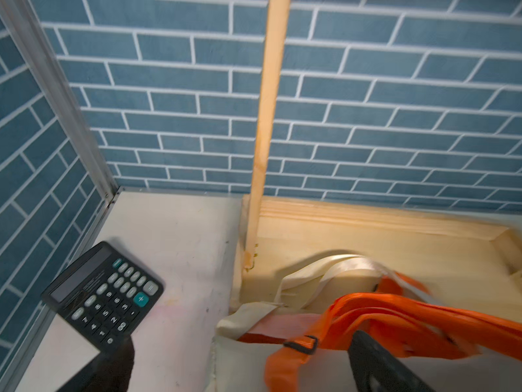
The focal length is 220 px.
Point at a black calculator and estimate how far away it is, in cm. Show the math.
Position in the image: (103, 293)
Edges: (70, 265), (138, 323)
Size in pixels = sqrt((138 - 70)^2 + (323 - 265)^2) = 89 px
Physical size ≈ 15.0 cm
Depth = focal length * physical size / size in pixels = 220 * 15.0 / 89 = 37.1 cm
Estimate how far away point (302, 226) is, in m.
0.464
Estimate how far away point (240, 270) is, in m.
0.355
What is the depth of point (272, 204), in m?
0.455
